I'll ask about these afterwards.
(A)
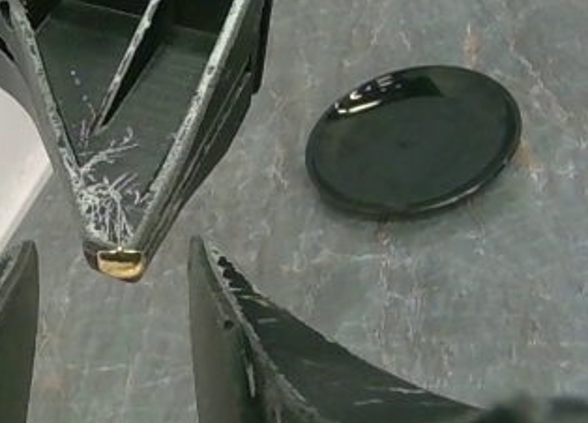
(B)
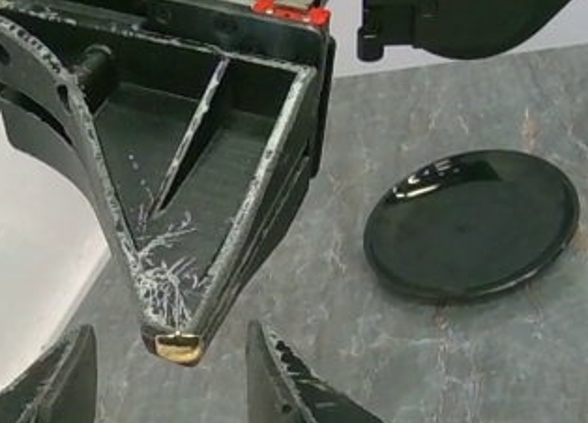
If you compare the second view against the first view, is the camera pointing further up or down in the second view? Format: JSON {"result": "up"}
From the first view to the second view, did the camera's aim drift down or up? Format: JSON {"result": "up"}
